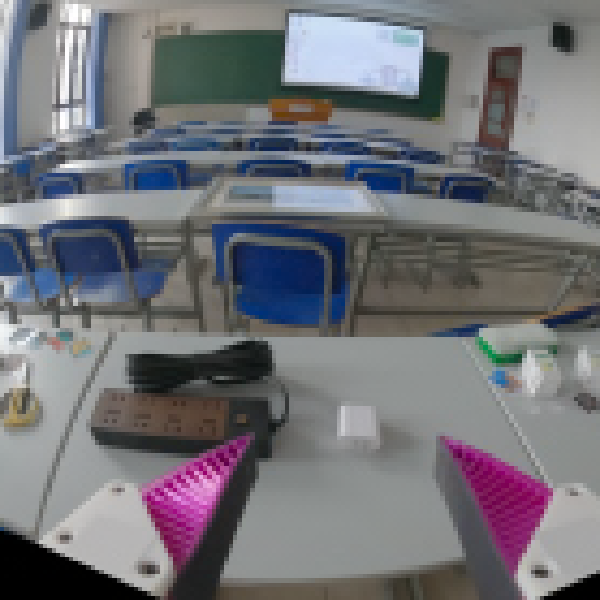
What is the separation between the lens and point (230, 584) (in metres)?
0.276

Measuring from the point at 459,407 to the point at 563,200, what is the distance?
4.573 meters

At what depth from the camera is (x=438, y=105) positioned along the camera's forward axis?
20.346 ft

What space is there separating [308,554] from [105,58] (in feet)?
25.440

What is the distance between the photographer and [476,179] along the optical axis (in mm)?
1996

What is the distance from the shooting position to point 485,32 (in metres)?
4.960

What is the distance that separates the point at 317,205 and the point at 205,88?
19.738 feet

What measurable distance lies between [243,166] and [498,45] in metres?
6.040

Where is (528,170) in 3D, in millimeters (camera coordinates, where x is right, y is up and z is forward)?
(2762, 1624, 3835)

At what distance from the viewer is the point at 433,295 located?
2.402m

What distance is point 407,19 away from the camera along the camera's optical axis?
5.289 metres

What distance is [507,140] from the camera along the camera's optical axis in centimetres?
513.4

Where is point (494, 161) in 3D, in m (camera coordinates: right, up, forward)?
(2.832, 2.089, 4.827)

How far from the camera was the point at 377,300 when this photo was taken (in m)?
2.299

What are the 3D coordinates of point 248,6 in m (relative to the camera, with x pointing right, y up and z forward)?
(-1.129, 5.149, 5.105)

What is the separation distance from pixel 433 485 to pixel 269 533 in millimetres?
191

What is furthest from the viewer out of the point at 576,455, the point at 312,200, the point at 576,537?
the point at 312,200

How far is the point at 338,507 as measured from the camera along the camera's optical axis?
0.355 metres

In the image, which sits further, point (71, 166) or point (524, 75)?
point (524, 75)

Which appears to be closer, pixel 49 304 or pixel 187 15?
pixel 49 304

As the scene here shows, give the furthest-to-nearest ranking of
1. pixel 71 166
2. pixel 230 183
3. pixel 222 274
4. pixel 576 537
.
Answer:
pixel 71 166, pixel 230 183, pixel 222 274, pixel 576 537

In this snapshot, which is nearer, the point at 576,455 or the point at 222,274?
the point at 576,455

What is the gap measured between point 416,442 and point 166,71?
7172mm
